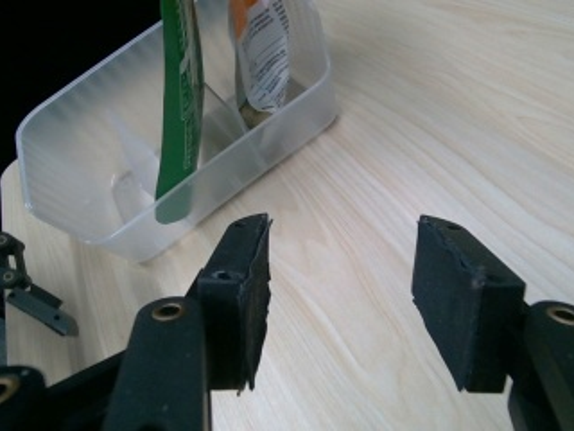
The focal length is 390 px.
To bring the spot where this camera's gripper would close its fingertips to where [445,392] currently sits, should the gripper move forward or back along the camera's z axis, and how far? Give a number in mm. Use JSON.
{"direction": "forward", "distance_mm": 83}

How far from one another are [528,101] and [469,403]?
20.9 cm

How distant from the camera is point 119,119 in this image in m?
0.369

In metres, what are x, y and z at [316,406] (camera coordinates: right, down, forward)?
(0.017, 0.106, 0.215)

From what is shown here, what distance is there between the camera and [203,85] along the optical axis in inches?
12.26

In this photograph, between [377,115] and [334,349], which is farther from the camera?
[377,115]

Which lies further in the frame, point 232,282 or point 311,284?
point 311,284

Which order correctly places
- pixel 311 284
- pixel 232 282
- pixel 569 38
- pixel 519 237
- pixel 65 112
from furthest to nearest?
1. pixel 65 112
2. pixel 569 38
3. pixel 311 284
4. pixel 519 237
5. pixel 232 282

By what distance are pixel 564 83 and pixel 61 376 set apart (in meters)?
0.421

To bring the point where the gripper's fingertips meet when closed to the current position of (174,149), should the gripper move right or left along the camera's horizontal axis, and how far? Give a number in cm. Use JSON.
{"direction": "left", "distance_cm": 8.6}

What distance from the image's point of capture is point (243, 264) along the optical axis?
0.076m

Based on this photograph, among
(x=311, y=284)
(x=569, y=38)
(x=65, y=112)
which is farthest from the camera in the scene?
(x=65, y=112)

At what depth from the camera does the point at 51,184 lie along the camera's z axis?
0.308 meters

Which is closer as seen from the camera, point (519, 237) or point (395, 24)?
point (519, 237)

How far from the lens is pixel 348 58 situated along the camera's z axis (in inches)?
14.63

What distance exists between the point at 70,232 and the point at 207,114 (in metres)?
0.140

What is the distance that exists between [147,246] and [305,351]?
5.91 inches

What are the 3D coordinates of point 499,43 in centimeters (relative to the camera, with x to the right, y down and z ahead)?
(17.4, -14.0, 31.0)

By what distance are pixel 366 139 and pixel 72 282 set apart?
0.277 m

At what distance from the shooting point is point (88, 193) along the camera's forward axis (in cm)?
36.1

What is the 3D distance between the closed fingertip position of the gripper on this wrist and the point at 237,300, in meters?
0.048

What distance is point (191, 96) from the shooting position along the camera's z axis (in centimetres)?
24.9

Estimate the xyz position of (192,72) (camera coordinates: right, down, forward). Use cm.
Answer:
(-6.1, -9.3, 25.6)

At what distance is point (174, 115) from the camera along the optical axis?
0.238 meters

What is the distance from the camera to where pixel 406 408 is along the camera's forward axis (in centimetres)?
19.8

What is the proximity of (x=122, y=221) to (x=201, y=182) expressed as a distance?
12.0cm

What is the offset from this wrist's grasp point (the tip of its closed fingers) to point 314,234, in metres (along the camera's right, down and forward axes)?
(0.006, 0.007, 0.166)
